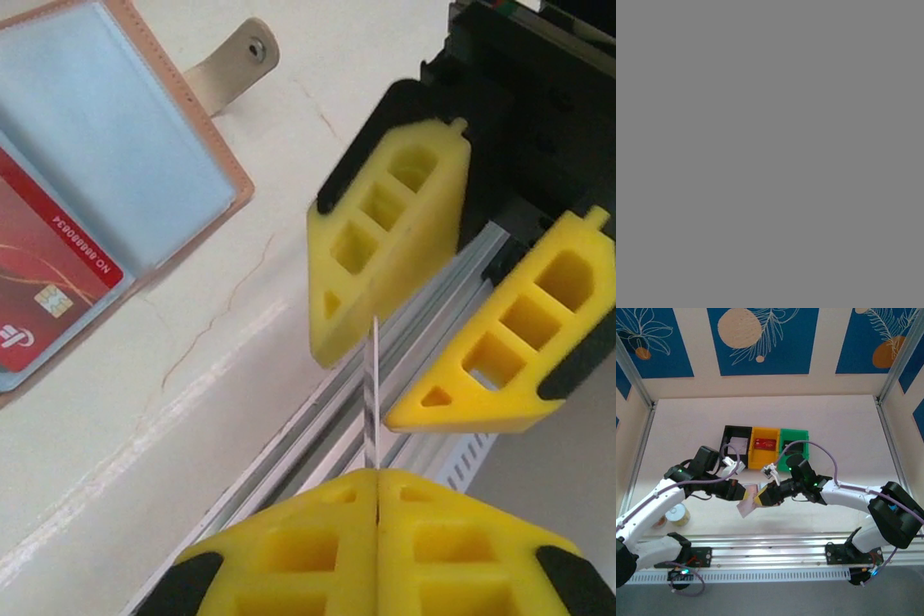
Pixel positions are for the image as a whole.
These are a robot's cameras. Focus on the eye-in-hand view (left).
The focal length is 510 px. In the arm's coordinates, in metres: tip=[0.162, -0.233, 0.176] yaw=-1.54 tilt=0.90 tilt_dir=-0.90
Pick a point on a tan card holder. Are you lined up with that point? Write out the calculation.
Tan card holder: pixel (217, 193)
Where the gripper would land if lowered vertically: (102, 406)
Offset right in the picture ~ 0.044 m
Offset up in the picture ~ 0.093 m
Picture right, in the arm's axes = (cos(yaw), sin(yaw)) = (cos(-1.54), sin(-1.54)) = (0.031, -1.000)
Picture up, in the arm's axes = (-sin(yaw), cos(yaw)) = (1.000, 0.031)
Move = offset right * picture right + offset up * picture up = 0.044 * (0.031, -1.000) + 0.093 * (1.000, 0.031) = (0.094, -0.041) m
Goal = tip + move = (0.162, -0.233) + (0.094, -0.041) = (0.256, -0.274) m
Length of the move = sqrt(0.094**2 + (-0.041)**2) = 0.103 m
Lined up (within 0.02 m)? 0.103 >= 0.02, so no
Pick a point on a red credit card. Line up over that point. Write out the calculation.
Red credit card: pixel (23, 283)
Where the gripper would land if lowered vertically: (102, 406)
Offset right in the picture ~ -0.030 m
Offset up in the picture ~ 0.049 m
Picture right, in the arm's axes = (cos(yaw), sin(yaw)) = (cos(-1.54), sin(-1.54)) = (0.031, -1.000)
Picture up, in the arm's axes = (-sin(yaw), cos(yaw)) = (1.000, 0.031)
Move = offset right * picture right + offset up * picture up = -0.030 * (0.031, -1.000) + 0.049 * (1.000, 0.031) = (0.048, 0.032) m
Goal = tip + move = (0.162, -0.233) + (0.048, 0.032) = (0.210, -0.201) m
Length of the move = sqrt(0.048**2 + 0.032**2) = 0.058 m
Already lined up (within 0.02 m)? 0.058 >= 0.02, so no
